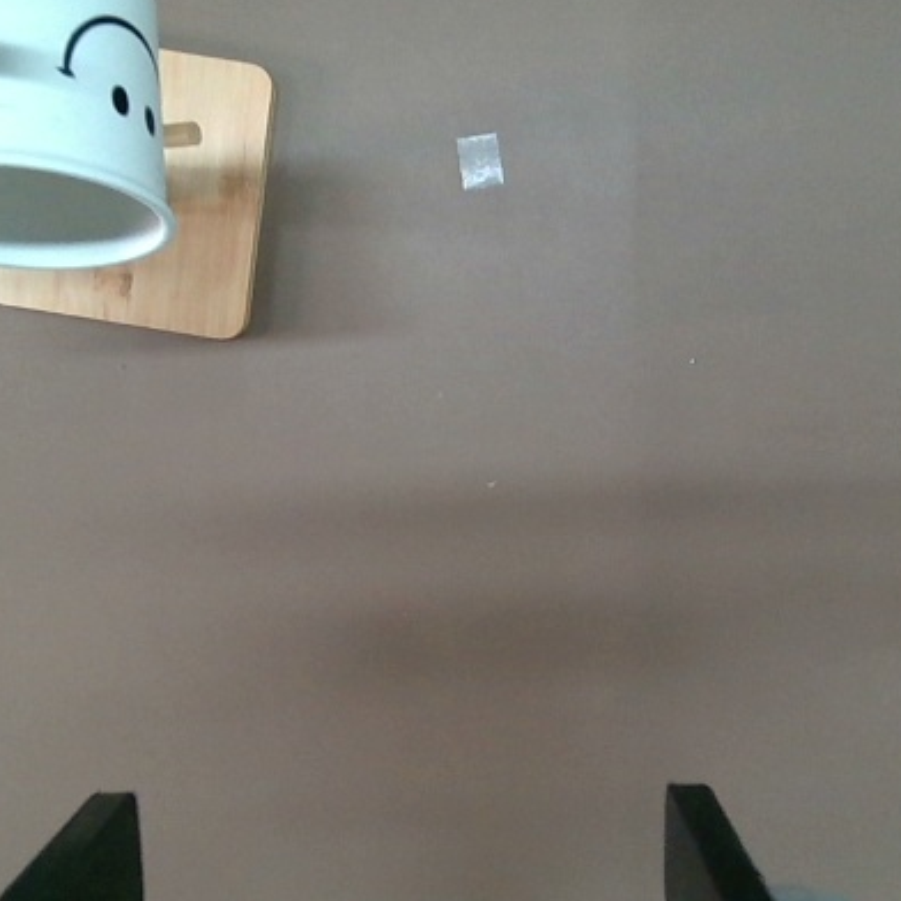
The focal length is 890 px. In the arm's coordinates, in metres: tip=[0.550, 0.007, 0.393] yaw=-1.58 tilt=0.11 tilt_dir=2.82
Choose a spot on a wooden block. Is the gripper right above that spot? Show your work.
Wooden block: at (194, 288)
Where the gripper would land: (469, 448)
Error right in the image ~ -0.162 m
Error up in the image ~ 0.102 m
Image right, in the arm's axes = (cos(yaw), sin(yaw)) = (cos(-1.58), sin(-1.58)) = (-0.009, -1.000)
Image up, in the arm's axes = (-sin(yaw), cos(yaw)) = (1.000, -0.009)
Move = error right * image right + error up * image up = -0.162 * (-0.009, -1.000) + 0.102 * (1.000, -0.009) = (0.103, 0.161) m
New position = tip + move = (0.550, 0.007) + (0.103, 0.161) = (0.653, 0.168) m
Length of the move = sqrt(0.103**2 + 0.161**2) = 0.191 m
Lined up (within 0.02 m)? 0.191 >= 0.02, so no
